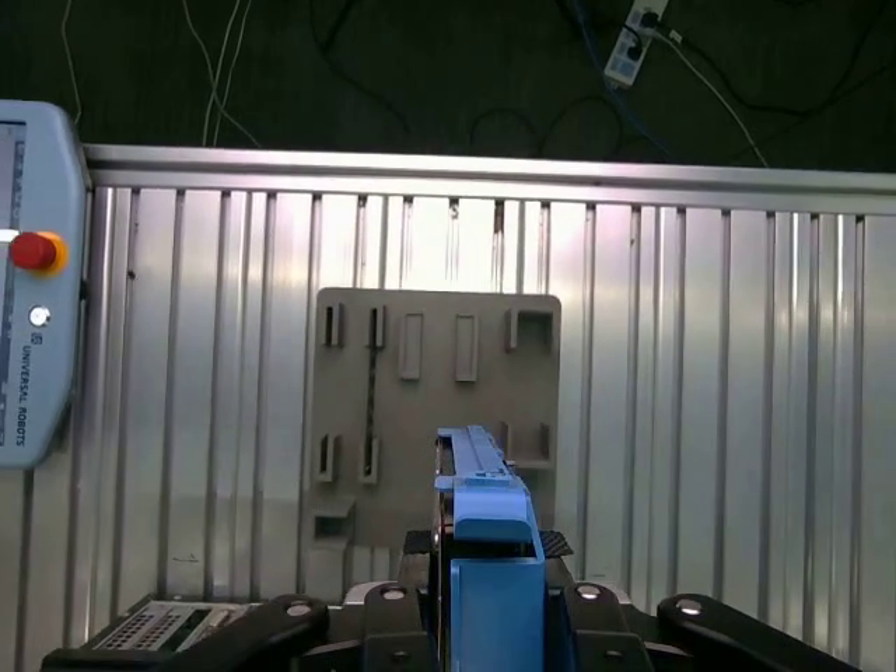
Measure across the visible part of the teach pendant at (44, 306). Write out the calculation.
Physical size ≈ 28.4 cm
Opposite edges: (44, 104), (44, 455)
Apparent size = 455 − 104 = 351 px
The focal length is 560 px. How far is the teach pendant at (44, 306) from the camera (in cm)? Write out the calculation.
Depth = focal length × physical size / apparent size = 560 × 28.4 / 351 = 45.3 cm
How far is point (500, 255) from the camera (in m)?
0.49
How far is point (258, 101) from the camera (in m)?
1.33
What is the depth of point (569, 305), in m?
0.48
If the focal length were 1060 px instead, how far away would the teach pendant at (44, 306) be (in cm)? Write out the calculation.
Depth = focal length × physical size / apparent size = 1060 × 28.4 / 351 = 85.8 cm
